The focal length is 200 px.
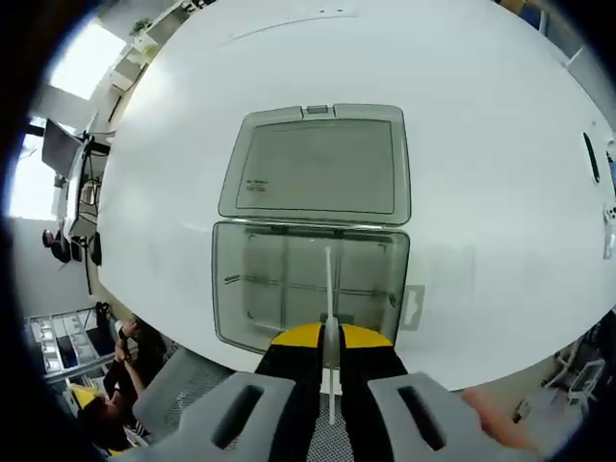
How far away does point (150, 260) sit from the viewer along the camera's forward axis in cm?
24.4

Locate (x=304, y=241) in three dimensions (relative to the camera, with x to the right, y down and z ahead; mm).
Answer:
(-18, 7, 194)

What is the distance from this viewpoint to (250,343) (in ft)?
0.537

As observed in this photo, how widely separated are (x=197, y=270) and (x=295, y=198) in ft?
0.539

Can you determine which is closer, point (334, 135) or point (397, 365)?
point (397, 365)

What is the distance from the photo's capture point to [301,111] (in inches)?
6.99

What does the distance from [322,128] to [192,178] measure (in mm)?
185

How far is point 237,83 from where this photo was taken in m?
0.222

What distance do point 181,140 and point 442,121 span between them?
363 mm

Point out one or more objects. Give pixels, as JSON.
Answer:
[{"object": "clear grey box", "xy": [308, 289]}, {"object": "thin pale divider", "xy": [329, 289]}]

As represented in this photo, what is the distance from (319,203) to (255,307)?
0.132 m

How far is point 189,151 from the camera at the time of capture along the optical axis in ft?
0.759

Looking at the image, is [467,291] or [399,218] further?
[467,291]

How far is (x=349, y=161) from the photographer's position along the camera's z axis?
0.171 metres

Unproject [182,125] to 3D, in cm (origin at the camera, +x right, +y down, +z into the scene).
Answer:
(-23.4, -18.0, 23.9)

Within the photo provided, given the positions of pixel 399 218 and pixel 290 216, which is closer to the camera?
pixel 399 218

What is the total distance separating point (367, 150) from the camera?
0.168 meters

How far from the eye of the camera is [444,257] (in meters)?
0.172
